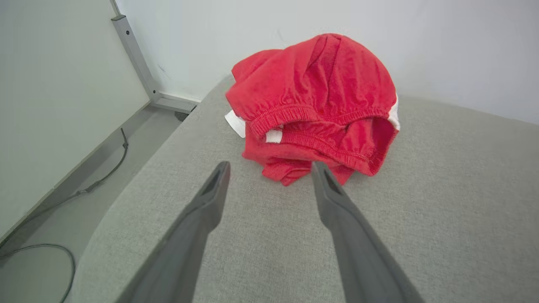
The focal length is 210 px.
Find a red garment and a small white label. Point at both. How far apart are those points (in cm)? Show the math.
Red garment: at (320, 93), depth ≈ 23.4 cm
Small white label: at (274, 136), depth ≈ 21.1 cm
Gap across the image ≈ 7.3 cm
Depth gap = 23.4 − 21.1 = 2.3 cm
Total distance = √(gap across the image² + depth gap²) = √(7.3² + 2.3²) = 7.7 cm
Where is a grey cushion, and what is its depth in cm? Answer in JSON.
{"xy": [442, 202], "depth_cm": 23.0}
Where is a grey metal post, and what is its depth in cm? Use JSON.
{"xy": [135, 59], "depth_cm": 69.2}
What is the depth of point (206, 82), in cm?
74.3
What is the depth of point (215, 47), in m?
0.631
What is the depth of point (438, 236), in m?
0.208
